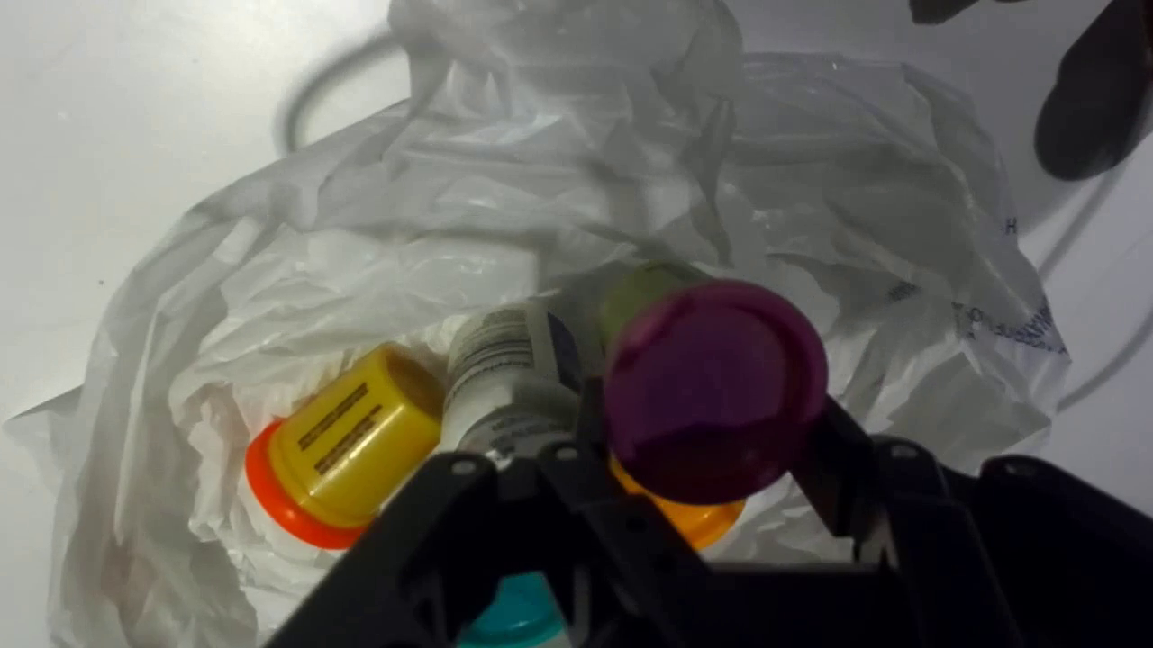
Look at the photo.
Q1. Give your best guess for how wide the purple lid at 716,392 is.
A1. Something like 5.0 cm.

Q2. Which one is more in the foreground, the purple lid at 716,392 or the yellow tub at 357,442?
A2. Looks like the purple lid.

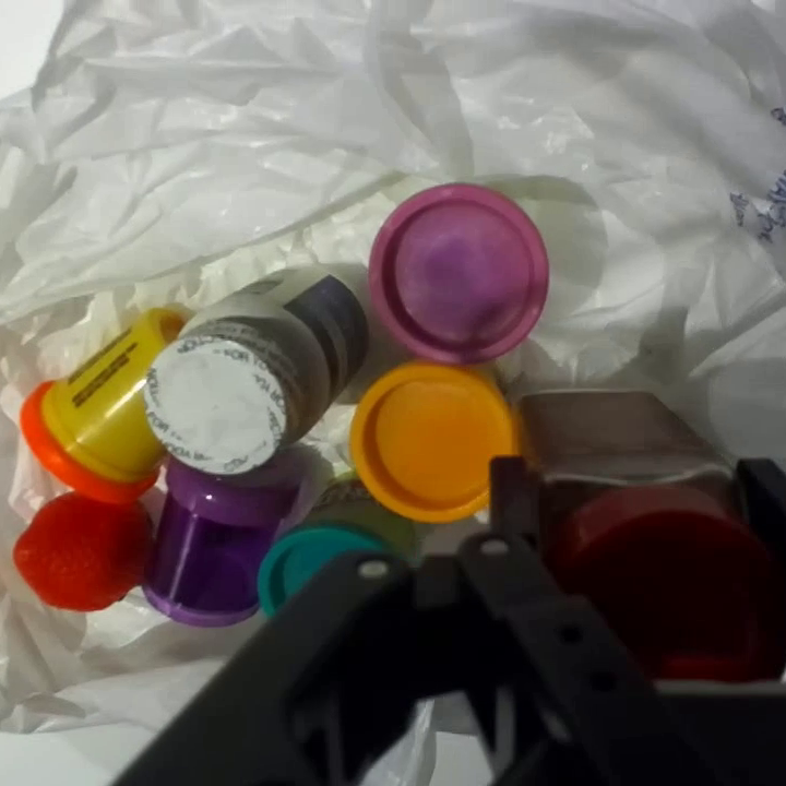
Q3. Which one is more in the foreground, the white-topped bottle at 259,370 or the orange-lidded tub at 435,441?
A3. Looks like the white-topped bottle.

